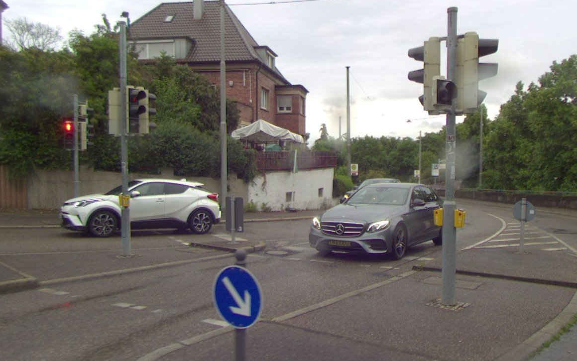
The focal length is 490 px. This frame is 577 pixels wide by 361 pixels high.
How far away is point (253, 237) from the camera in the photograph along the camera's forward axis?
13735mm

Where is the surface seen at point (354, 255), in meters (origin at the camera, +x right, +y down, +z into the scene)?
(1.25, 1.36, 9.25)

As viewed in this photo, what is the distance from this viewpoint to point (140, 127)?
30.6ft

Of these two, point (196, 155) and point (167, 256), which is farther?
point (196, 155)

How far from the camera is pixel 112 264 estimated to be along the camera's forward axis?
9122mm

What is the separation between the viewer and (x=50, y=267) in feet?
28.7

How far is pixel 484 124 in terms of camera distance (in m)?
50.0

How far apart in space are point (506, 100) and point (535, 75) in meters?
6.38

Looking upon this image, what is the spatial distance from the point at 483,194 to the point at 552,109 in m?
12.9

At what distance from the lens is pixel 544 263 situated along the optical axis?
329 inches

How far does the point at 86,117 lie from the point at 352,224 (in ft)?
41.0

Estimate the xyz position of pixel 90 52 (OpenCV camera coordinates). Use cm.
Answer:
(-765, -476, 1914)

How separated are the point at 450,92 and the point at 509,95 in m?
39.8

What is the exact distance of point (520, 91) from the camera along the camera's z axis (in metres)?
41.0

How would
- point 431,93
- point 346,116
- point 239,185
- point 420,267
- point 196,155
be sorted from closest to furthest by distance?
1. point 431,93
2. point 420,267
3. point 196,155
4. point 239,185
5. point 346,116

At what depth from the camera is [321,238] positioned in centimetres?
937

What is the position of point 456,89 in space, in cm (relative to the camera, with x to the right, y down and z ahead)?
(205, -106, 586)

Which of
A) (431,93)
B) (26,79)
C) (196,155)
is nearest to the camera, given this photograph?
(431,93)

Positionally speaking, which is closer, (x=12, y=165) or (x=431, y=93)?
(x=431, y=93)

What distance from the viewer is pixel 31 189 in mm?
18366

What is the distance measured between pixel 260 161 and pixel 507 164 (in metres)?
26.0

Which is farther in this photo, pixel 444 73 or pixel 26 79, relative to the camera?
pixel 26 79

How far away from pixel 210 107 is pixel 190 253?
1574 centimetres
